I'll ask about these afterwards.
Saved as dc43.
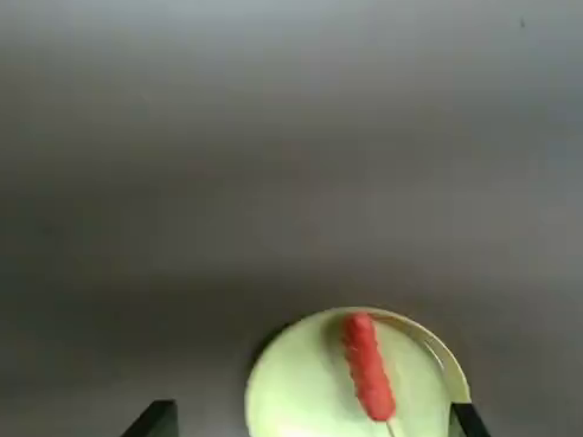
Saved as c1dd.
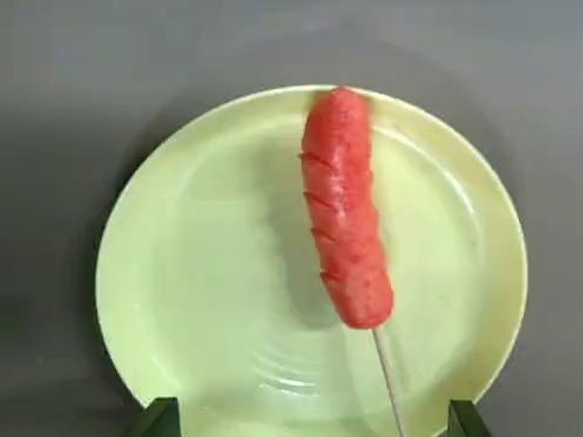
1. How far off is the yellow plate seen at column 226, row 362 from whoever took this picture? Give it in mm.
219 mm
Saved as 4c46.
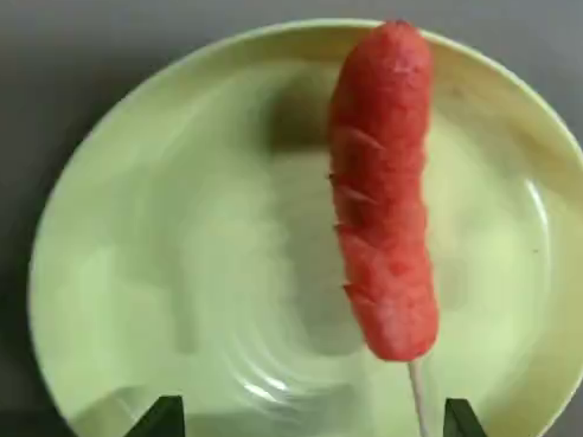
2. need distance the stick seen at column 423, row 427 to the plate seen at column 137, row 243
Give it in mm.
122 mm
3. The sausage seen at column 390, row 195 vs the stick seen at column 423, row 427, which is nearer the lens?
The sausage
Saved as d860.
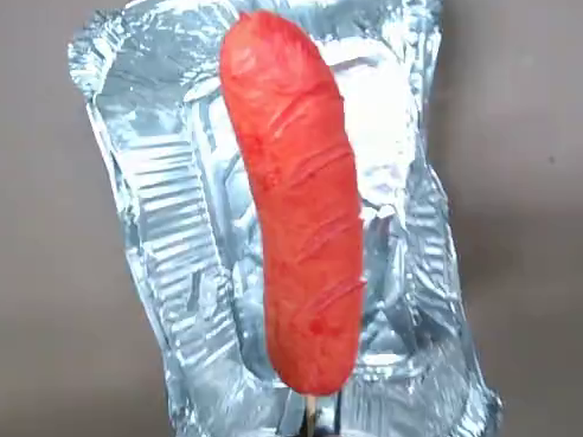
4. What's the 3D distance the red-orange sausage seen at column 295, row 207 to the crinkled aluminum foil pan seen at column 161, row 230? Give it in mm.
140 mm
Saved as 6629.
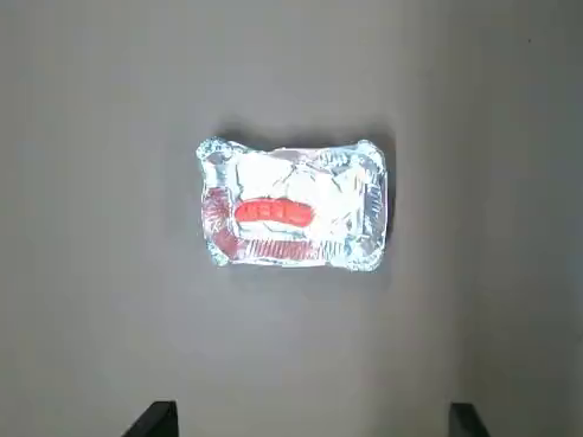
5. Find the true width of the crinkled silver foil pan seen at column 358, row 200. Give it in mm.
146 mm
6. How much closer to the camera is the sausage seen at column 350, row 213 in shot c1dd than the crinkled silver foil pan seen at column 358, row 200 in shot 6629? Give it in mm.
409 mm
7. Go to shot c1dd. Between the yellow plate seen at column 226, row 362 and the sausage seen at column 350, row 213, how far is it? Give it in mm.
99 mm
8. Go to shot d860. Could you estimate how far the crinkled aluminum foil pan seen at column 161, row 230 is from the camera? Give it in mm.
223 mm
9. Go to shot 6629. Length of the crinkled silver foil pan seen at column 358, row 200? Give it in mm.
227 mm
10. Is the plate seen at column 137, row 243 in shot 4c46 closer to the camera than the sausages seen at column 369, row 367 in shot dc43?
Yes
